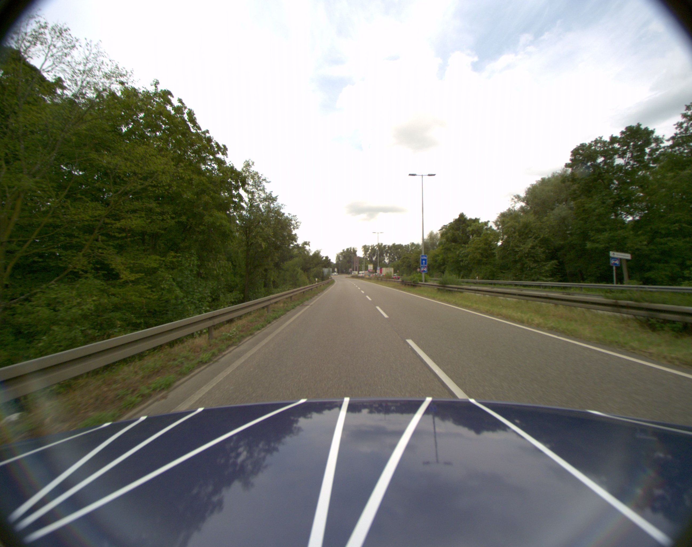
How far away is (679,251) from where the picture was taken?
2250 cm

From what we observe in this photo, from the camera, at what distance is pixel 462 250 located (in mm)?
46727

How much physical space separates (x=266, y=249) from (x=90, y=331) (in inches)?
428

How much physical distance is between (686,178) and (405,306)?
3029 cm

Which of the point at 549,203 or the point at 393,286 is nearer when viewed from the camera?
the point at 393,286

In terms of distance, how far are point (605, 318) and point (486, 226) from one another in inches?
1762

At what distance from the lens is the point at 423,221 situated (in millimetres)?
21092

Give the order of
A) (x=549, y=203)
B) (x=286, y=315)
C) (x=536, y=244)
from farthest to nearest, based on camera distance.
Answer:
(x=549, y=203), (x=536, y=244), (x=286, y=315)

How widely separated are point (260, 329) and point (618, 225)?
32.3m

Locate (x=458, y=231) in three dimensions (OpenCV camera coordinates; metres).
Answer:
(26.73, -10.73, 58.42)

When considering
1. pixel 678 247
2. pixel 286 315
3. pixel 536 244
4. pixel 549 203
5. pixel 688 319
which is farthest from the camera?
pixel 549 203

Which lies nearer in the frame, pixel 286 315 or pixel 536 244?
pixel 286 315

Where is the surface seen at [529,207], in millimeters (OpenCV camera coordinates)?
(27858, -10488, 37087)

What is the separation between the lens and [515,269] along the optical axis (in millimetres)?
38403

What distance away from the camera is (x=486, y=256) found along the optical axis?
42.3 meters

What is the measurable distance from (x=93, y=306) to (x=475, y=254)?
45503 mm

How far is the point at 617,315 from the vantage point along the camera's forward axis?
215 inches

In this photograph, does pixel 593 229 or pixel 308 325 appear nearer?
pixel 308 325

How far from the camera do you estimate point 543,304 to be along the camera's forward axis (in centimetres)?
769

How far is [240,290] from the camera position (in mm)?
18112

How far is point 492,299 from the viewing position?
1058cm

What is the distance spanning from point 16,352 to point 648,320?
13.7 metres

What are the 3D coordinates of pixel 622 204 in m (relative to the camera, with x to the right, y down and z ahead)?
(27.22, -7.05, 24.07)
